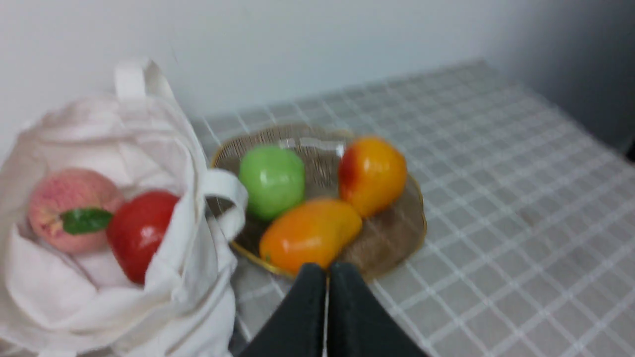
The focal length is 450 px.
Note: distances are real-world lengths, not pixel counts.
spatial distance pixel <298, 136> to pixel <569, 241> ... 0.373 meters.
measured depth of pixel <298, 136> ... 0.581 meters.
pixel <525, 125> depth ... 0.805 meters.
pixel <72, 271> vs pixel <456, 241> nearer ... Pixel <72, 271>.
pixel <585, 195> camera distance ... 0.669 meters.
